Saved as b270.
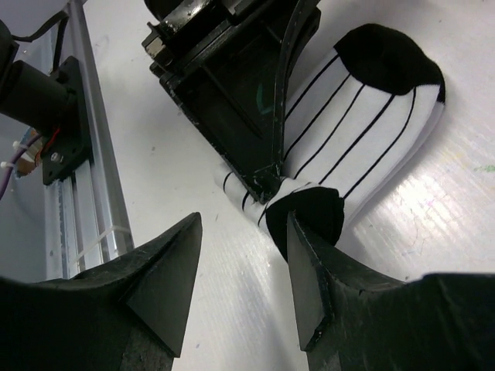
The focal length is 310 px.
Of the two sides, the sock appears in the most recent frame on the right.
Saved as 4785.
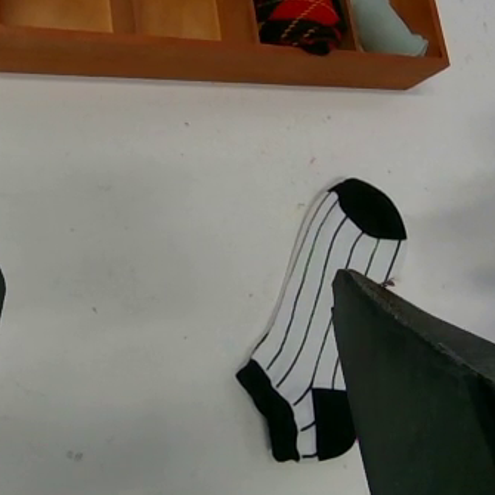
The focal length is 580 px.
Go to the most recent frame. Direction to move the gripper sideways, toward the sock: right.
